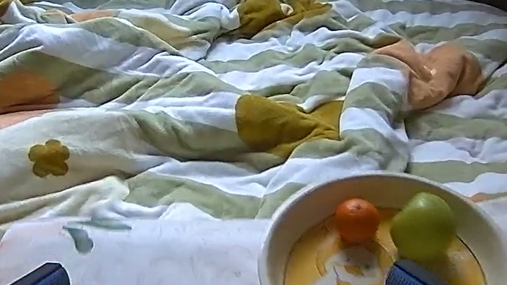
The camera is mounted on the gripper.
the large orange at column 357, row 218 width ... 0.036m.
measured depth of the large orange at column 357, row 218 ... 0.391m.
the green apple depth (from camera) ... 0.362m.
